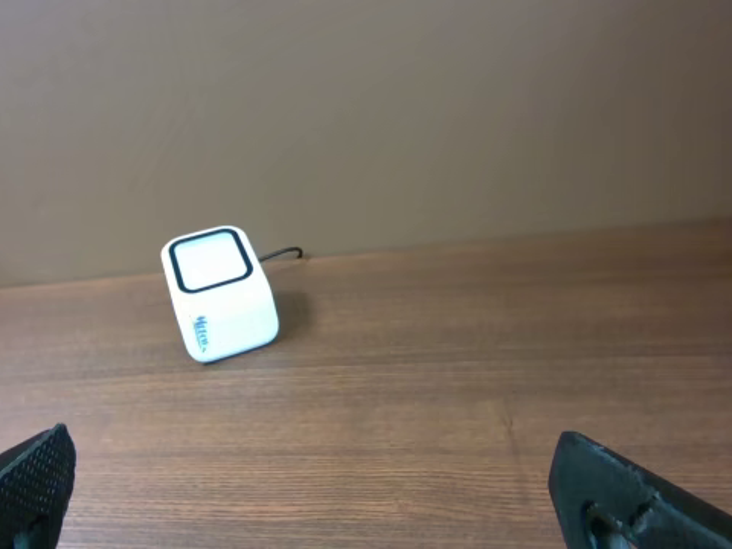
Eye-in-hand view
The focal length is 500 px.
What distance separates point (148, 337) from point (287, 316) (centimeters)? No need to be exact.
15 centimeters

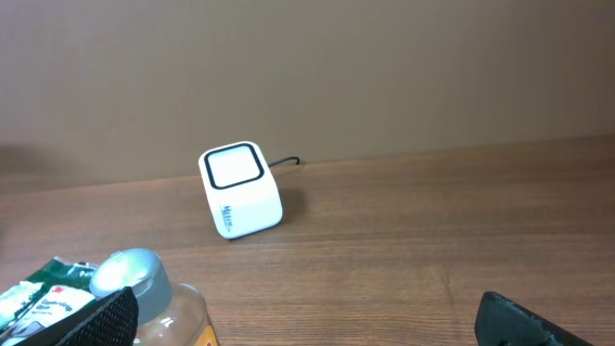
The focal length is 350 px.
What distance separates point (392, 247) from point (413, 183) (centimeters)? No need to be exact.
15 centimeters

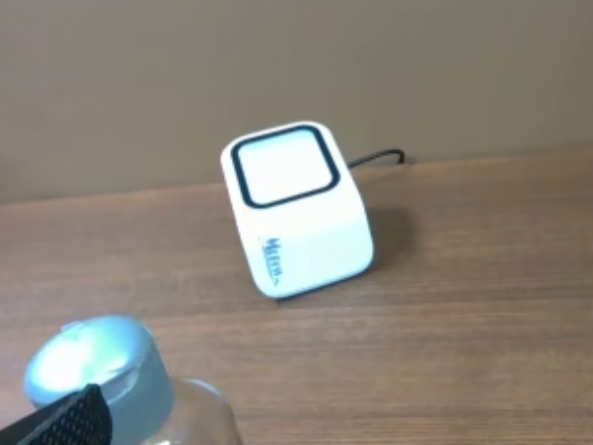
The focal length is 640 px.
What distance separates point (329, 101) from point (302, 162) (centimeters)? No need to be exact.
14 centimeters

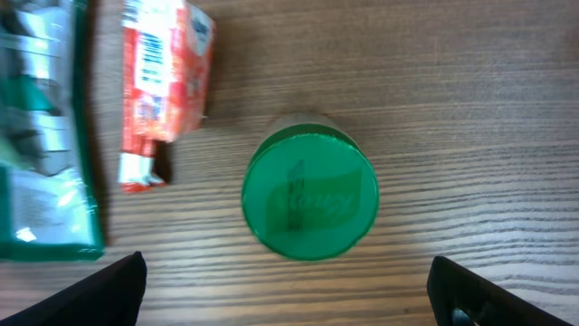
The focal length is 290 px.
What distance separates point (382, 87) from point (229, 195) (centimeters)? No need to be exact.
14 centimeters

